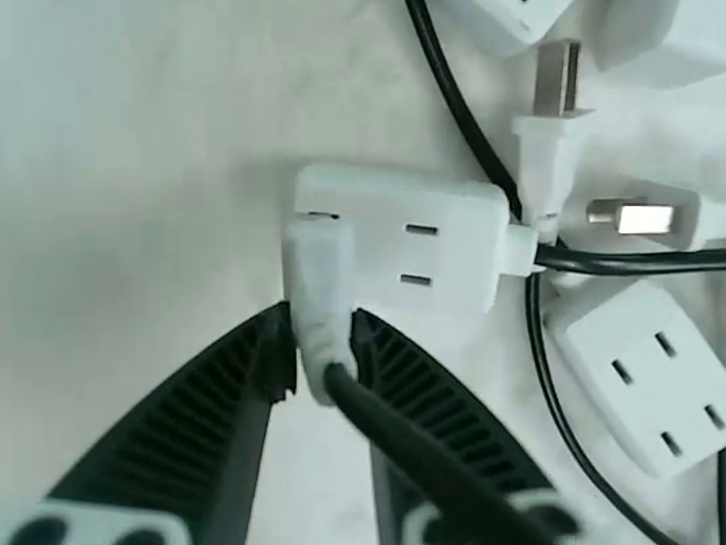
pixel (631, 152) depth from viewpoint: 0.153m
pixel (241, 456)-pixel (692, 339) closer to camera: pixel (241, 456)
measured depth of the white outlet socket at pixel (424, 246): 0.137m
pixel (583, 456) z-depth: 0.167m
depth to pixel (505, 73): 0.147m
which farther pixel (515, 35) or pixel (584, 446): pixel (584, 446)
